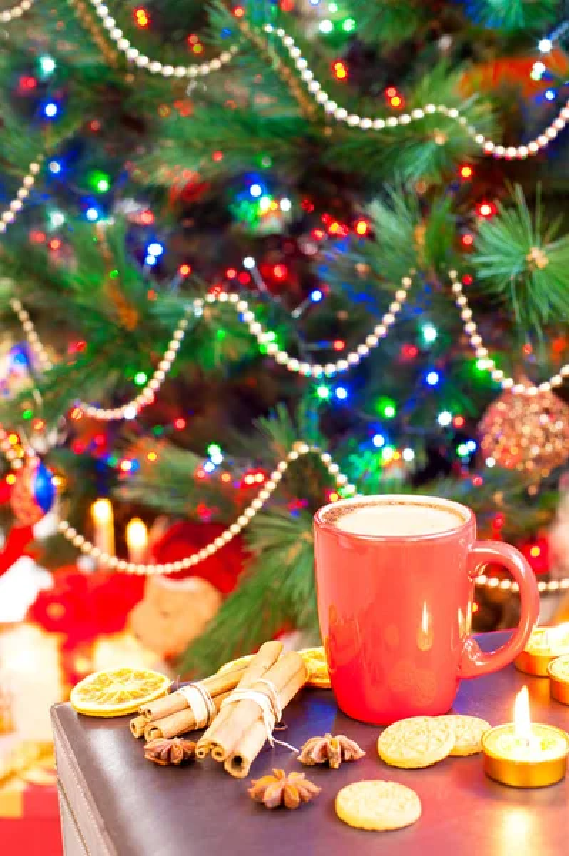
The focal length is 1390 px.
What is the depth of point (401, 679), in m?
0.683
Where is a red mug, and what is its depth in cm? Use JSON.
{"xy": [408, 604], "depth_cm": 67.2}
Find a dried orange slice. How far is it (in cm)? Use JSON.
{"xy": [117, 691], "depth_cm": 72.6}
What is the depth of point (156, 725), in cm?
68.0
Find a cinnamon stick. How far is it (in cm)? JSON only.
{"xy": [253, 714], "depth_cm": 66.9}
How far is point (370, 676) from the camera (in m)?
0.686
